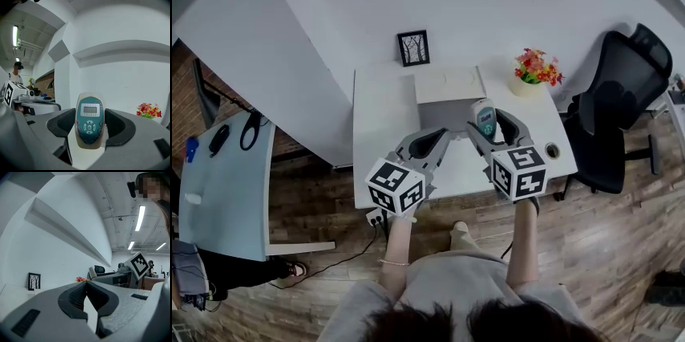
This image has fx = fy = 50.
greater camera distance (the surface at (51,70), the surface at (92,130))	the surface at (51,70)
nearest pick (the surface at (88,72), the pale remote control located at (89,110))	the pale remote control located at (89,110)
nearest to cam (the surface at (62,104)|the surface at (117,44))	the surface at (117,44)
